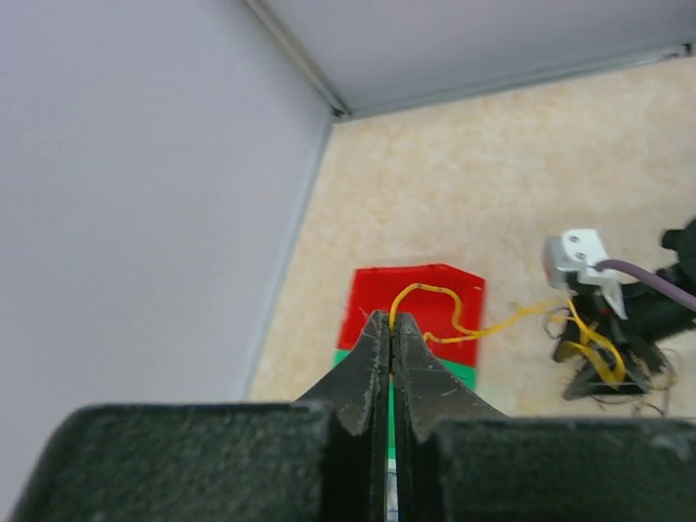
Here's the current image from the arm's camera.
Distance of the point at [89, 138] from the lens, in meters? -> 0.641 m.
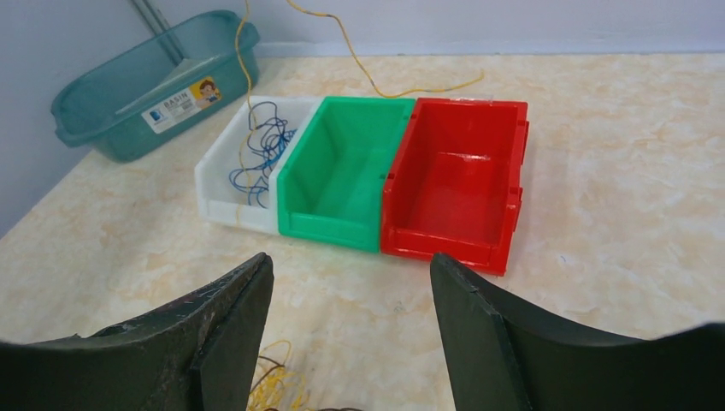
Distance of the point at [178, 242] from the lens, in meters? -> 0.489 m.
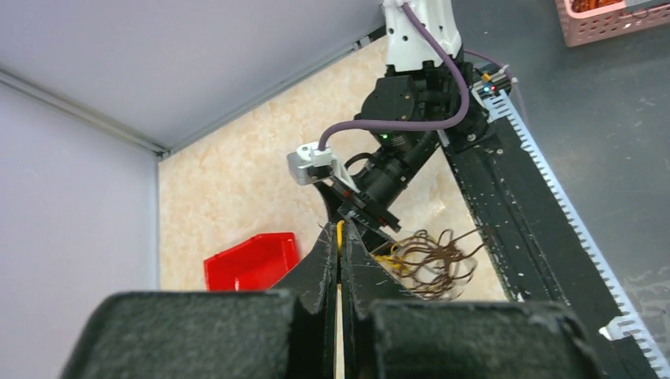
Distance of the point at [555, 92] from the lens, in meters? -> 0.553 m.
